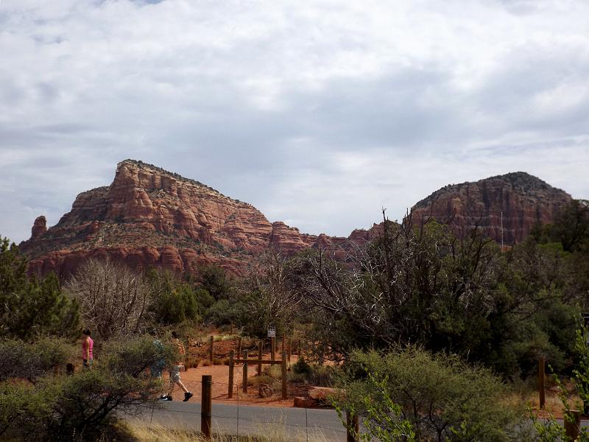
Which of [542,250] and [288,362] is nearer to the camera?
[288,362]

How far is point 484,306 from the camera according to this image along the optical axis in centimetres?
1497

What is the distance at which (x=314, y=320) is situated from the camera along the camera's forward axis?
1791 cm

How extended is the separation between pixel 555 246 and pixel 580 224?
514 centimetres

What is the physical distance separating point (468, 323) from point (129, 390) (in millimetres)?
8943

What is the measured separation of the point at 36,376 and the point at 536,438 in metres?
9.09

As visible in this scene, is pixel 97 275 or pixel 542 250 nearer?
pixel 97 275

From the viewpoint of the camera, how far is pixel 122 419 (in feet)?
33.3

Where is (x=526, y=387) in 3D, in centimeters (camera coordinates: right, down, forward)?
(694, 496, 1739)

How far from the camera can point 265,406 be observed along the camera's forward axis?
16266mm

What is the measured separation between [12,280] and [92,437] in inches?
490

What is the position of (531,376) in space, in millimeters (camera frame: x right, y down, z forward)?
(7566, 4962, 18547)

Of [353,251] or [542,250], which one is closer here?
[353,251]

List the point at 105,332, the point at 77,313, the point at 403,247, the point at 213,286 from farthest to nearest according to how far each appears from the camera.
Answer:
the point at 213,286
the point at 105,332
the point at 77,313
the point at 403,247

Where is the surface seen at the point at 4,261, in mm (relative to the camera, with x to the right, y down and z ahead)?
(-9816, 1356, 19672)

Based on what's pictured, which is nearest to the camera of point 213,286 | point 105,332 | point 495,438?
point 495,438

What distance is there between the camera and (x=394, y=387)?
657 centimetres

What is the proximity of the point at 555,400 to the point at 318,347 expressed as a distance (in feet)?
22.2

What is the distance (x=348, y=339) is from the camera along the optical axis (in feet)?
52.3

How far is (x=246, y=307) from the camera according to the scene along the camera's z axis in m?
37.8

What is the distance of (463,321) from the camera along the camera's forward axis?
14484mm

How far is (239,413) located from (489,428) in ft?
30.4

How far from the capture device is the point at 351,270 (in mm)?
18047
